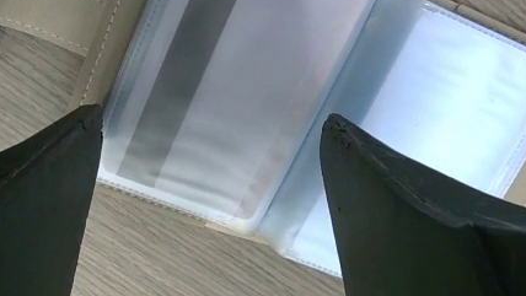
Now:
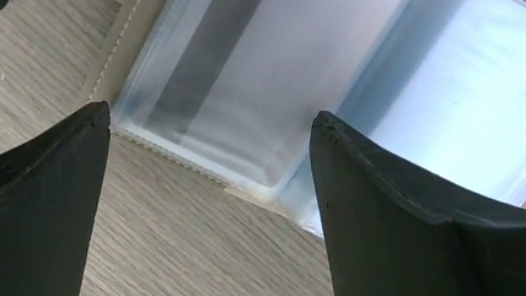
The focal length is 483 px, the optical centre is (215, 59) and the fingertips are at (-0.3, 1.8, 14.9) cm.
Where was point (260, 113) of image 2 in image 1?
[229, 149]
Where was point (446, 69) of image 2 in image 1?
[405, 92]
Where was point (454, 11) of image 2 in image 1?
[406, 36]
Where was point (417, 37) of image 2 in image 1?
[373, 62]
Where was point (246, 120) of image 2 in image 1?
[216, 158]
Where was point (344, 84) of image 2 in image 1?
[309, 112]
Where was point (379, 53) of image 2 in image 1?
[339, 80]
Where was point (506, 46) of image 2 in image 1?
[460, 66]
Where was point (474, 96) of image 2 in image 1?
[435, 116]
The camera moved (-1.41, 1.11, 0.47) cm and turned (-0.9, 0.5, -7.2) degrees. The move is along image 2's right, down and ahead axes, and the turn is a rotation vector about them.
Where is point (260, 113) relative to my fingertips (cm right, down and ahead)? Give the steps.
Match in image 1: (229, 149)
Lens distortion: small
Corrected for the turn = (229, 149) rotated by (0.9, -0.5, 7.2) degrees = (214, 142)
Disparity in x = 214 − 260 = -46 px
Pixels from centre = 214 − 215 = -1 px
Depth = (focal length × move right − pixels from centre × move ahead) ÷ disparity = (483 × (-1.41) − (-1) × 0.47) ÷ (-46) = (-681.03 − (-0.47)) ÷ (-46) = -680.56 ÷ (-46) = 14.8 cm
Right of the camera = (x − centre x) × depth ÷ focal length = (260 − 215) × 14.8 ÷ 483 = 1.4 cm
Down from the camera = (y − centre y) × depth ÷ focal length = (113 − 59) × 14.8 ÷ 483 = 1.7 cm
From the fingertips = (right, down, depth) − fingertips = (1.4, 1.7, 14.8) − (-0.3, 1.8, 14.9) = (1.7, -0.1, -0.1) cm
Is that point where the fingertips would close? yes
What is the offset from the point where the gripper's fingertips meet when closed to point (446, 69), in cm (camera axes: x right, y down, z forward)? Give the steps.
Match in image 1: (405, 92)
Lens distortion: small
Corrected for the turn = (405, 92) rotated by (0.9, -0.5, 7.2) degrees = (395, 107)
Disparity in x = 395 − 446 = -51 px
Pixels from centre = 395 − 215 = 180 px
Depth = (focal length × move right − pixels from centre × move ahead) ÷ disparity = (483 × (-1.41) − 180 × 0.47) ÷ (-51) = (-681.03 − 84.6) ÷ (-51) = -765.63 ÷ (-51) = 15.0 cm
Right of the camera = (x − centre x) × depth ÷ focal length = (446 − 215) × 15.0 ÷ 483 = 7.2 cm
Down from the camera = (y − centre y) × depth ÷ focal length = (69 − 59) × 15.0 ÷ 483 = 0.3 cm
From the fingertips = (right, down, depth) − fingertips = (7.2, 0.3, 15.0) − (-0.3, 1.8, 14.9) = (7.5, -1.5, 0.1) cm
Is that point where the fingertips would close? no
